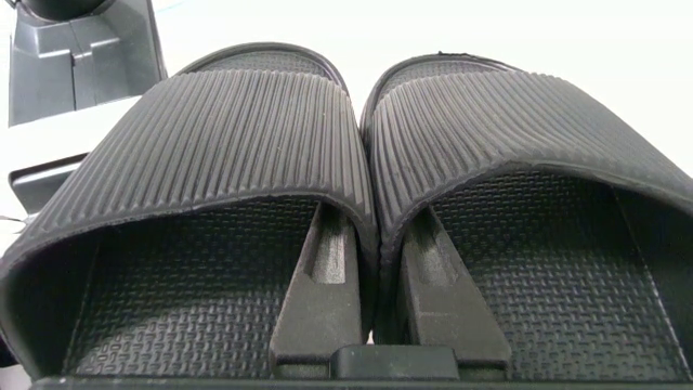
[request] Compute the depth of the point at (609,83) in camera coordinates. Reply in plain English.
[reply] Depth: 36.5 centimeters.
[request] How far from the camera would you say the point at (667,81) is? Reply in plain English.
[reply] Roughly 35.3 centimeters from the viewpoint.
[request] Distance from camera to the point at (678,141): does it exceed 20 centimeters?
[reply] yes
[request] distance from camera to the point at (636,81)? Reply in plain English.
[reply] About 36.0 centimeters.
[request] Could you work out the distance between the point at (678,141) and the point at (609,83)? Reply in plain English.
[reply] I'd say 8.3 centimeters.
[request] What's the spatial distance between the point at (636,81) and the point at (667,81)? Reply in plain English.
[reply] It comes to 2.7 centimeters.
